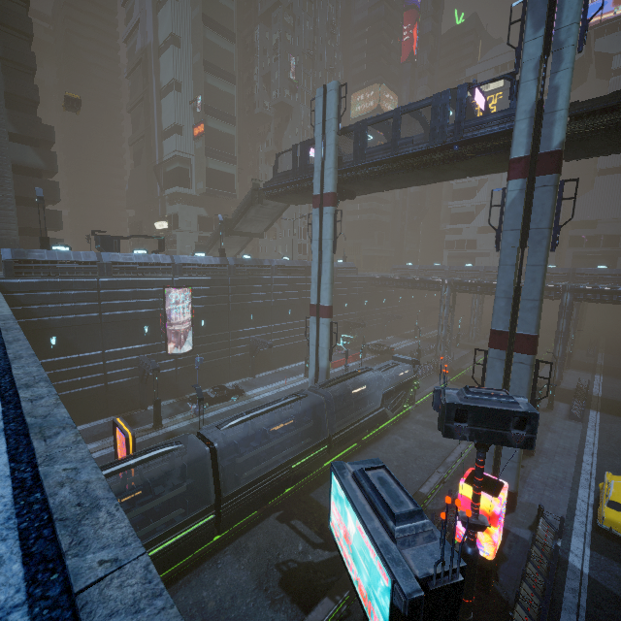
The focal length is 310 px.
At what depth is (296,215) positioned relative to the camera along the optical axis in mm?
58906

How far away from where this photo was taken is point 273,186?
99.5 ft

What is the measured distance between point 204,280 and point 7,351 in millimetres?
28159

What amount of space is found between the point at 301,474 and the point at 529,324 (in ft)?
51.3

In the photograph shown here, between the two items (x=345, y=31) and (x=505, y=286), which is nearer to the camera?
(x=505, y=286)

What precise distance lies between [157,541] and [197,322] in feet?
70.0

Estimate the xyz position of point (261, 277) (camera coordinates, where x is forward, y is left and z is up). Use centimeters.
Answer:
(3684, 581, 386)

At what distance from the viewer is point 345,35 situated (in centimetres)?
7688

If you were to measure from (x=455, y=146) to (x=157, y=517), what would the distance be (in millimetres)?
25999

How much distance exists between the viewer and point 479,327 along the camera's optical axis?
5822cm

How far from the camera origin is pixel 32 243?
106 ft

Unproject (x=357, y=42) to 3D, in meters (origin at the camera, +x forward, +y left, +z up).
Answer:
(77.44, -11.74, 66.91)

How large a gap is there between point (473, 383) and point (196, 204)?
4955cm

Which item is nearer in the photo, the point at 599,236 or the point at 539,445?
the point at 539,445

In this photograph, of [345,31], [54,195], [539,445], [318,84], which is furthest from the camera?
[345,31]

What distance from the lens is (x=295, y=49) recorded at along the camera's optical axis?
55500mm

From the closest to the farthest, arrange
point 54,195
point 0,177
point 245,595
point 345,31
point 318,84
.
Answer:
1. point 245,595
2. point 0,177
3. point 54,195
4. point 318,84
5. point 345,31

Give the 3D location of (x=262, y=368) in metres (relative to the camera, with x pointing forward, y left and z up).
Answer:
(38.84, 6.01, -7.22)

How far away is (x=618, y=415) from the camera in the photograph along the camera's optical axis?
2972 cm

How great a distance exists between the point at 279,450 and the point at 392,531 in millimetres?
16832

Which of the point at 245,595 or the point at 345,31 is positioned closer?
the point at 245,595

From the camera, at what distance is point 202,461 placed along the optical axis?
593 inches

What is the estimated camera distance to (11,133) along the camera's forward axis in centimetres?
3069
